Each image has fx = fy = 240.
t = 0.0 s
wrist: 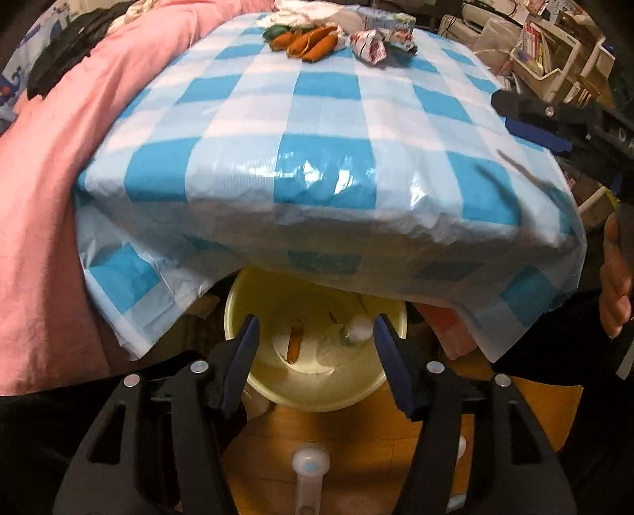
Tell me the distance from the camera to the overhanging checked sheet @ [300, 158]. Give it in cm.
Approx. 13 cm.
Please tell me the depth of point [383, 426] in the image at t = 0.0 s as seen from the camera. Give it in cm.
Approx. 43 cm.
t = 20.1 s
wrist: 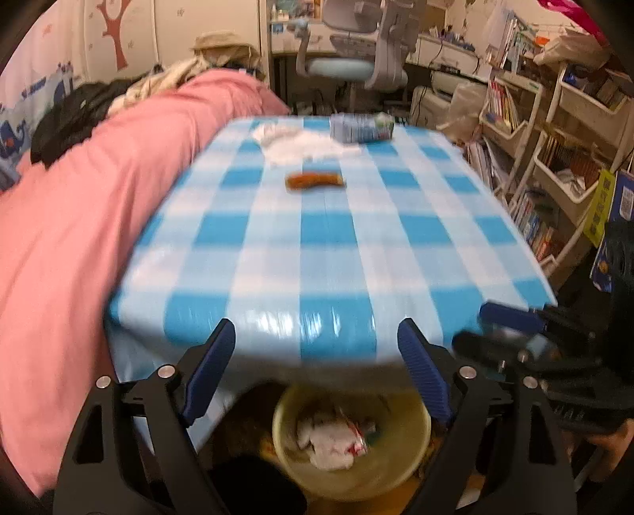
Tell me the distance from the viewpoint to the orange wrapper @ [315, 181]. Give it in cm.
Approx. 30 cm.
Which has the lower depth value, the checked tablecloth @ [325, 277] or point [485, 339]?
Point [485, 339].
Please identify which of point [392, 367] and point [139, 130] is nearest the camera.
Point [392, 367].
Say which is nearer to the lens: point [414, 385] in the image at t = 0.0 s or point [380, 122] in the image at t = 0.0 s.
Point [414, 385] in the image at t = 0.0 s.
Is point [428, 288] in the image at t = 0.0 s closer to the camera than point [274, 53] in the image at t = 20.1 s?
Yep.
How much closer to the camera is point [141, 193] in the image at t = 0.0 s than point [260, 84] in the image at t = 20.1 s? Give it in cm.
58 cm.
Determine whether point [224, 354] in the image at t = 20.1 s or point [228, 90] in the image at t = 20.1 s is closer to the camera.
Point [224, 354] in the image at t = 20.1 s.
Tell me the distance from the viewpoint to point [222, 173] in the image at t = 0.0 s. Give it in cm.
Approx. 13 cm.
